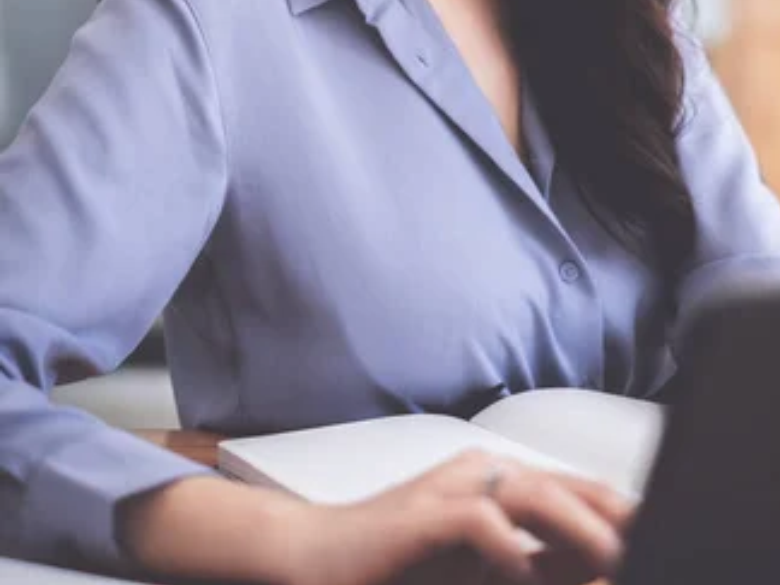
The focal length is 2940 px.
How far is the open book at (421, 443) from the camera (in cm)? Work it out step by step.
Endpoints: (218, 446), (658, 446)
Actual size ≈ 18.4 cm
Size in the image = 658 − 218 = 440 px
Distance from the camera = focal length × actual size ÷ size in the image = 2940 × 18.4 ÷ 440 = 122.9 cm
